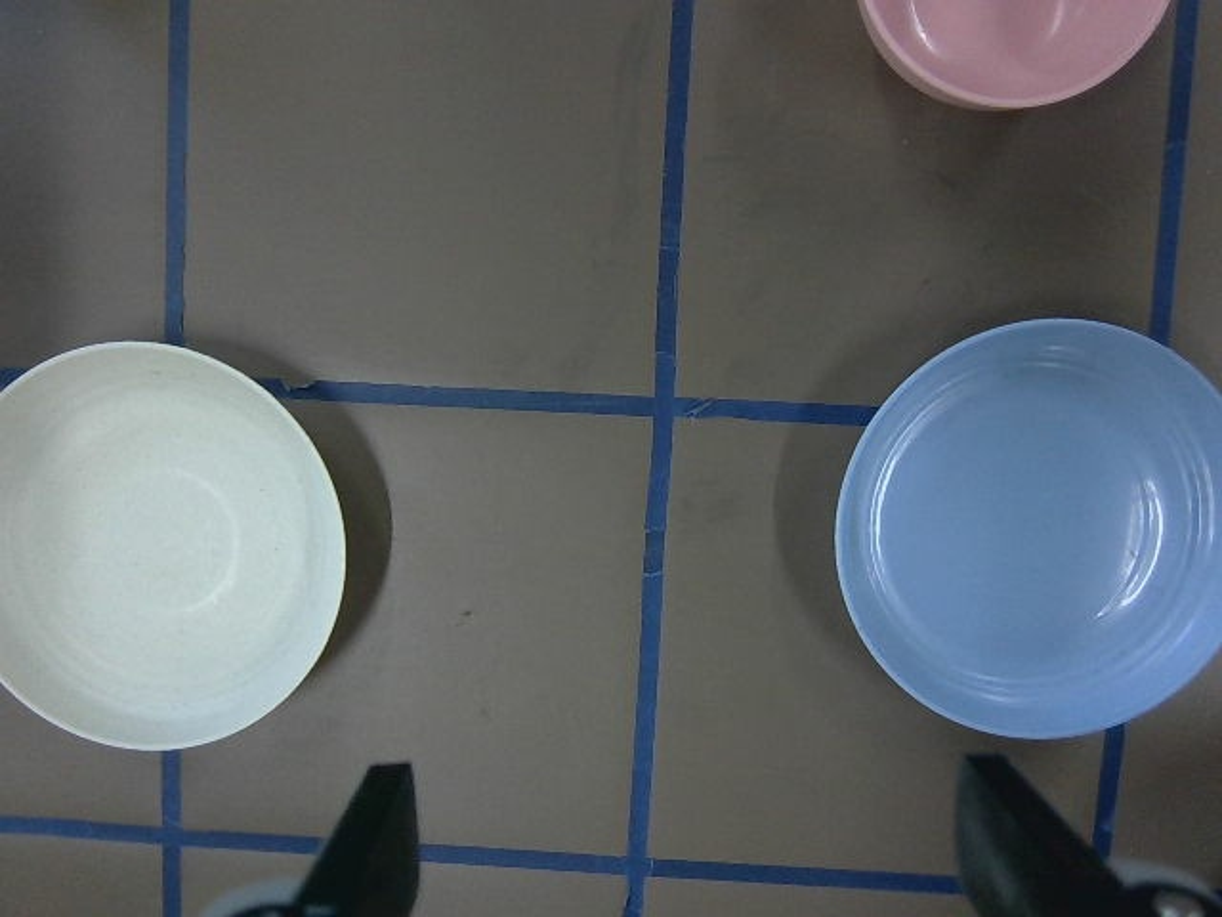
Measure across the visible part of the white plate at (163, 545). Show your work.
Actual span ~ 19.9 cm
Edges: (172, 346), (172, 749)
Span in the image = 749 - 346 = 403 px
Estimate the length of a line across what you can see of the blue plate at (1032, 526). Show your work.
Actual span ~ 20.1 cm
Edges: (1028, 321), (1028, 738)
Span in the image = 738 - 321 = 417 px
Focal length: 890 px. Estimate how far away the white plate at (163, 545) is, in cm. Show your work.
Depth = focal length * actual span / span in the image = 890 * 19.9 / 403 = 43.9 cm
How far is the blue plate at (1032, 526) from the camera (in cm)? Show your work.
Depth = focal length * actual span / span in the image = 890 * 20.1 / 417 = 42.9 cm
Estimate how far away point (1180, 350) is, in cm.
43.3
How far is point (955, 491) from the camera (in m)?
0.437
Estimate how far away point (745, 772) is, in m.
0.459
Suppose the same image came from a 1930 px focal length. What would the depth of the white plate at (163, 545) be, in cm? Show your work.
Depth = focal length * actual span / span in the image = 1930 * 19.9 / 403 = 95.3 cm
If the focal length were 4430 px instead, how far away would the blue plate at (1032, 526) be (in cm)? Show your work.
Depth = focal length * actual span / span in the image = 4430 * 20.1 / 417 = 213.5 cm
